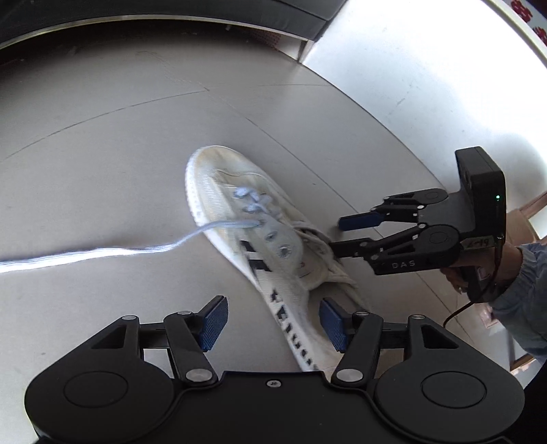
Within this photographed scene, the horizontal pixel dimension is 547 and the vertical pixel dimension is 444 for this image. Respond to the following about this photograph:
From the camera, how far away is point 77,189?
20.3 cm

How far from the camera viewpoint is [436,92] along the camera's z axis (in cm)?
70.2

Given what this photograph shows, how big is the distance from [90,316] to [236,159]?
22.4 cm

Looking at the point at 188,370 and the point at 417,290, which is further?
the point at 417,290

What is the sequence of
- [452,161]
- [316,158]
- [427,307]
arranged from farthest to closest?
1. [452,161]
2. [316,158]
3. [427,307]

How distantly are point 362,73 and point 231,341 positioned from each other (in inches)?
40.53

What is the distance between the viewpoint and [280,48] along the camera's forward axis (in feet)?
2.97

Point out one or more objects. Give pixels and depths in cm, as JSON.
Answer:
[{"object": "floor", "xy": [103, 153], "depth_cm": 24.1}, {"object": "white shoe", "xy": [259, 238], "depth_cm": 21.9}]

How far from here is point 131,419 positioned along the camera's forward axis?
4.0 centimetres

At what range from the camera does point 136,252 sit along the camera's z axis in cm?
20.3

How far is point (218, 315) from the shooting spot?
0.12m

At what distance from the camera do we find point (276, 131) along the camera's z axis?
440 millimetres

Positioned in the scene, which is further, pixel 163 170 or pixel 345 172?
pixel 345 172

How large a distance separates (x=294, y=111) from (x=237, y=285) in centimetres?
45.6

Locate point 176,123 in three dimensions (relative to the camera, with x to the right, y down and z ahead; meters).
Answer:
(-0.146, -0.168, 0.329)

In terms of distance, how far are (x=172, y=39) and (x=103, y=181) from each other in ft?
2.00

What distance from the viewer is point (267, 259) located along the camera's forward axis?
0.698 ft

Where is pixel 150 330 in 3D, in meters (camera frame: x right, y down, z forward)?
(-0.050, 0.036, 0.088)
